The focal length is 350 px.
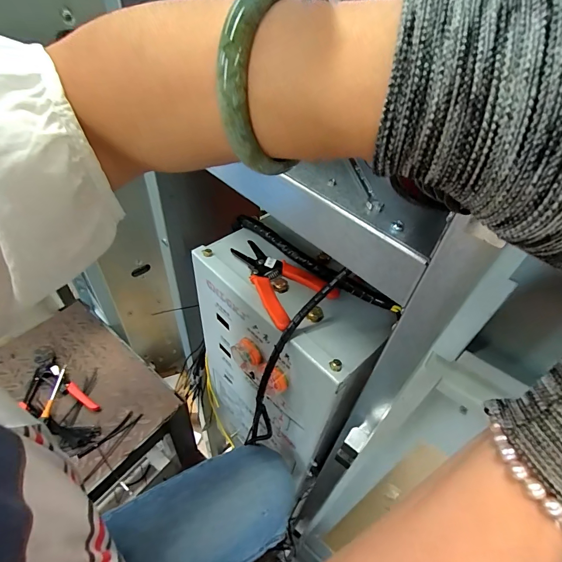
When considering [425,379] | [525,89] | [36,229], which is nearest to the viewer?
[525,89]

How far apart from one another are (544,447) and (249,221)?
17.34 inches

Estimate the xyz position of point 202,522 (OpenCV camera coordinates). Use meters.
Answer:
(-0.104, 0.320, 0.462)

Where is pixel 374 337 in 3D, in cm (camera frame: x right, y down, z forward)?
(11.0, 6.7, 41.1)

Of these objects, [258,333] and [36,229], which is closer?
[36,229]

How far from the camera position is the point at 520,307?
215 mm

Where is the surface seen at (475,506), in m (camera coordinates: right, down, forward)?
(0.076, 0.087, 0.136)

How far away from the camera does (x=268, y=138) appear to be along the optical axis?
0.482 feet

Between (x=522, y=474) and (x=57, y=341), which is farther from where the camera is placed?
(x=57, y=341)

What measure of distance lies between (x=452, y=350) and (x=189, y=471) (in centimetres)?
45.4

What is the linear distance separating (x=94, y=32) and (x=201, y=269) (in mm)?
332

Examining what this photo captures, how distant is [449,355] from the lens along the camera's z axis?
0.746 ft

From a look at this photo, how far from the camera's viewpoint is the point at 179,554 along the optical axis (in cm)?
45.0

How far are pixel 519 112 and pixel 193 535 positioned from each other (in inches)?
21.94

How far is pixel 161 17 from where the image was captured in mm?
159

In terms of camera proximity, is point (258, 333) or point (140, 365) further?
point (140, 365)

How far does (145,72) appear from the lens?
16.2cm

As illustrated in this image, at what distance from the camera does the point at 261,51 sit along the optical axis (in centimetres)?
12.5

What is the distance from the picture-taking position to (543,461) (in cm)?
12.2

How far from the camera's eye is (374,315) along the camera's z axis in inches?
16.93

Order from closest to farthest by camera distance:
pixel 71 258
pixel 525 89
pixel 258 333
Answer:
pixel 525 89 → pixel 71 258 → pixel 258 333

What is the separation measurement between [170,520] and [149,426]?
22.7 cm

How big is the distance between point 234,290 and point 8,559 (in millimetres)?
307
